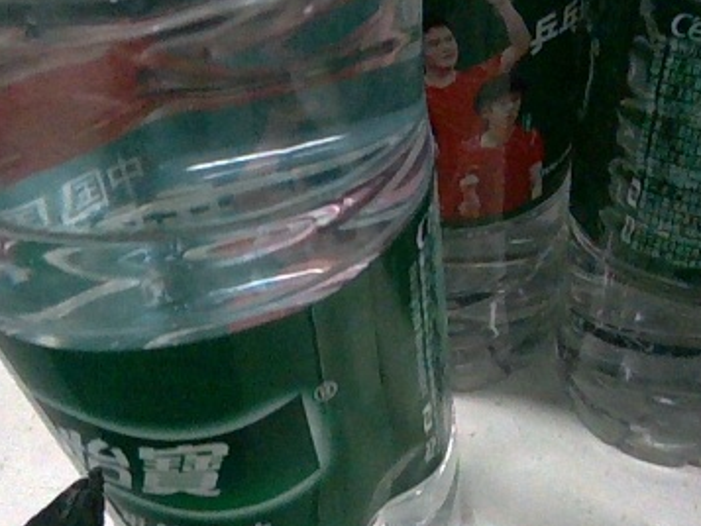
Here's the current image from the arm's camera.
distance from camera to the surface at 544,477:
19.3 cm
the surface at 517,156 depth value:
16.3 cm
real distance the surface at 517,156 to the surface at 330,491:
8.7 cm
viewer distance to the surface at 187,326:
8.2 cm
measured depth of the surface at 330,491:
10.4 cm
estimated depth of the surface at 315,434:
9.6 cm
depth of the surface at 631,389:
18.1 cm
